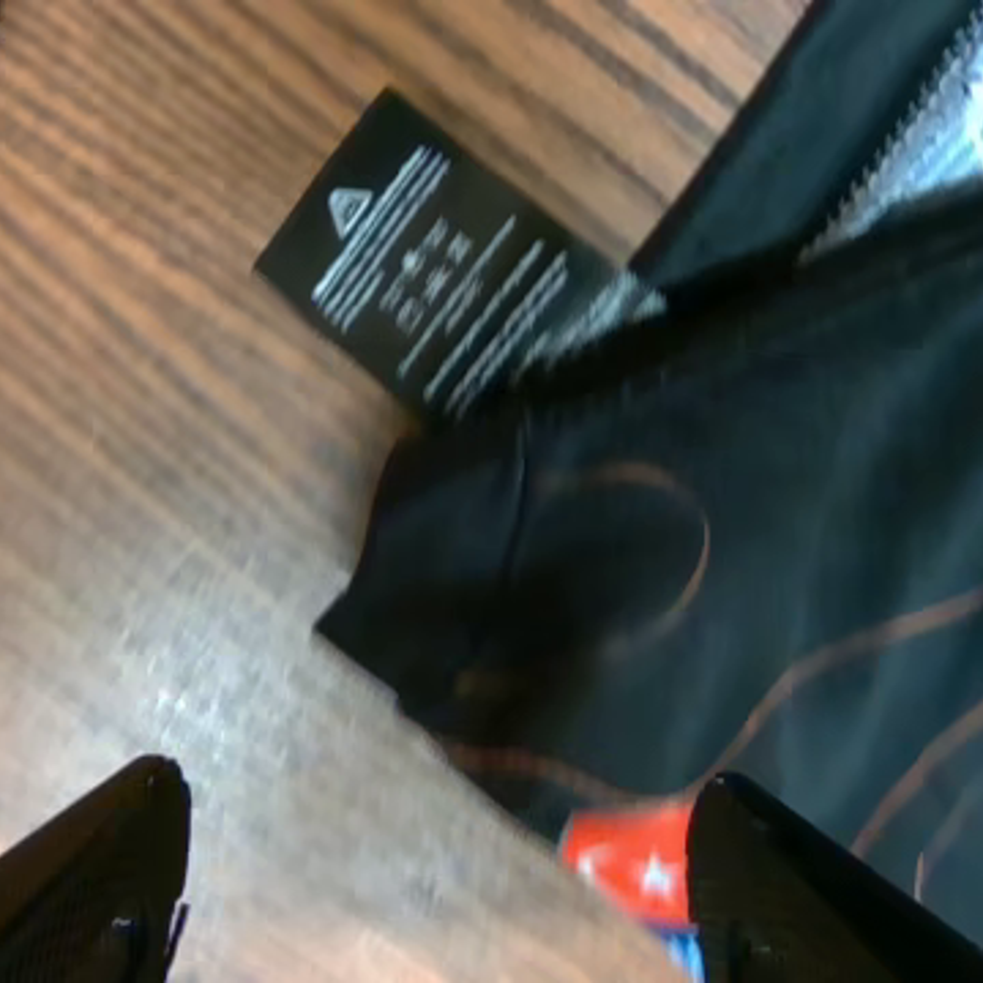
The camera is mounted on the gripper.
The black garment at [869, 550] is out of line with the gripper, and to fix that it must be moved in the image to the left.
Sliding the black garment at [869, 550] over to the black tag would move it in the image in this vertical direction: up.
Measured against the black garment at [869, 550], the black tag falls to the left in the image.
